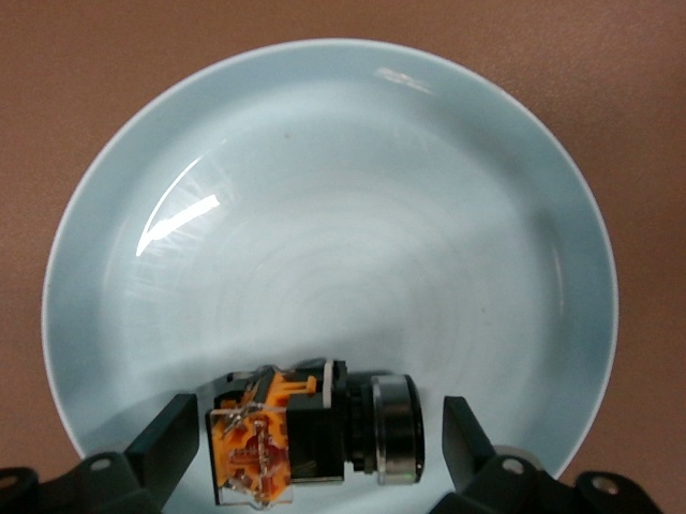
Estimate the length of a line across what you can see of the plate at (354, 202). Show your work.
Actual size ≈ 18.0 cm
Edges: (46, 276), (614, 276)
Size in the image = 614 - 46 = 568 px
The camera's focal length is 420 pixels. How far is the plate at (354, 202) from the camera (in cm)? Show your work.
Depth = focal length · actual size / size in the image = 420 · 18.0 / 568 = 13.3 cm
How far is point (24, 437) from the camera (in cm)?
15.4
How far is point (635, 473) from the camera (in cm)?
17.7
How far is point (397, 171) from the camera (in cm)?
14.2
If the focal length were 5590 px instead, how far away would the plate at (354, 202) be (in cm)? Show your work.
Depth = focal length · actual size / size in the image = 5590 · 18.0 / 568 = 177.1 cm
